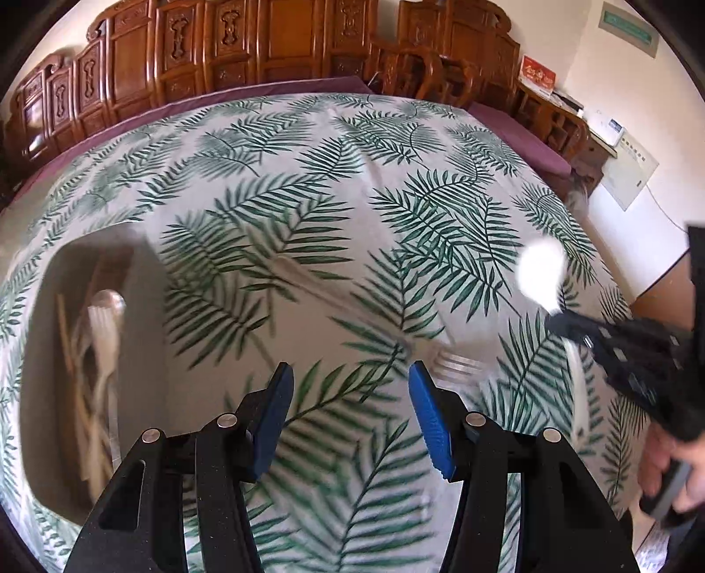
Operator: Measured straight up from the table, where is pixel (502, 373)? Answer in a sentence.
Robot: Pixel (502, 373) is 0.0 centimetres above the table.
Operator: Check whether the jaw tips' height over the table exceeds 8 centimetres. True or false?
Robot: False
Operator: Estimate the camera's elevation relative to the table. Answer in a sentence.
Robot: The lens's height over the table is 16.5 centimetres.
